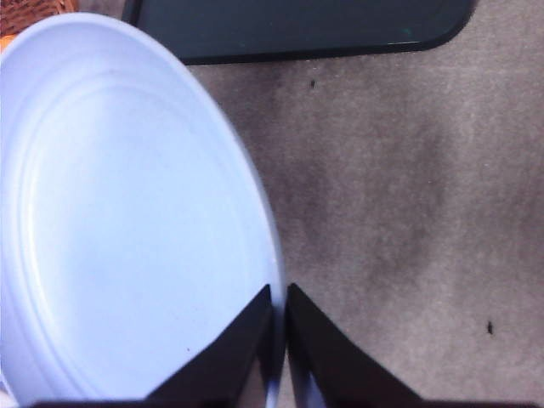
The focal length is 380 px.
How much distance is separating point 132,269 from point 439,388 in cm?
15.3

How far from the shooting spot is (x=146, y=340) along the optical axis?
0.559 feet

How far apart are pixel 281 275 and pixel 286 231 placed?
0.421 feet

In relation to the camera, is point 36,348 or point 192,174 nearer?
point 192,174

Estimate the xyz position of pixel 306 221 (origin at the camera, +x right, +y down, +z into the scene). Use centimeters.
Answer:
(1.6, 1.1, 22.8)

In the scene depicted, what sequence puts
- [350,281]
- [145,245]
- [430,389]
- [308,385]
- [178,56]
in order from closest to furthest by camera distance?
[308,385] → [145,245] → [430,389] → [350,281] → [178,56]

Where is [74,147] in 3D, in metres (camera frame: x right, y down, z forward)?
(-0.094, -0.025, 0.177)

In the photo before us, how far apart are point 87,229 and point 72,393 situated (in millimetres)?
83

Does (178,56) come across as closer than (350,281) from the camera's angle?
No

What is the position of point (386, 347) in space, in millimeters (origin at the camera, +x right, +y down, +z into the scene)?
(55, 74, 197)

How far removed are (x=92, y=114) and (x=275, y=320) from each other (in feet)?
0.397

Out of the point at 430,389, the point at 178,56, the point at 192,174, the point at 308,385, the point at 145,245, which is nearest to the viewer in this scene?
the point at 308,385

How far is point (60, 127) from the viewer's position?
17.7cm

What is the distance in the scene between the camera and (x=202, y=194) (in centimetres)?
14.1

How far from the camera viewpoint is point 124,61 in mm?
140

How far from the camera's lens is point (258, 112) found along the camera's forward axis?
25.6cm

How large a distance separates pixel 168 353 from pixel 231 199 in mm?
77

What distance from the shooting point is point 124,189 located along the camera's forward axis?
0.166 metres

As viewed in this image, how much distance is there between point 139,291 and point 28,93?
10.0 cm

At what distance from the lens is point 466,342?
182mm

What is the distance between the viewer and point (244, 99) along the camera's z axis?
263mm

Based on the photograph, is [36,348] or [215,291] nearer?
[215,291]

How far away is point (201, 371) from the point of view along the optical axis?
2.88 inches
